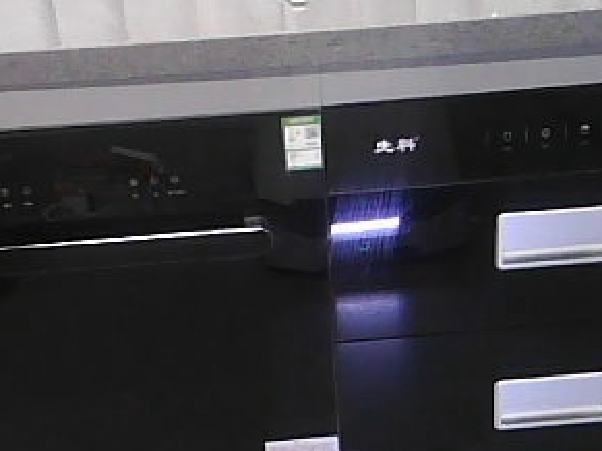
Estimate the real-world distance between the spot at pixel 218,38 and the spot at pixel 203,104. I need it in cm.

Roughly 8.1 cm in a straight line.

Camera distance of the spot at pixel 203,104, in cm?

120.9 cm, roughly.

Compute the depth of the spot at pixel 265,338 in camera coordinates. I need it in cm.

It's 131.9 cm away.

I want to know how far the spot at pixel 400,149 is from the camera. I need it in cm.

Approximately 123.9 cm.

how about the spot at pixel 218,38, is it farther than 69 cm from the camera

yep

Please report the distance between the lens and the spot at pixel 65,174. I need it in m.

Looks like 1.226 m.

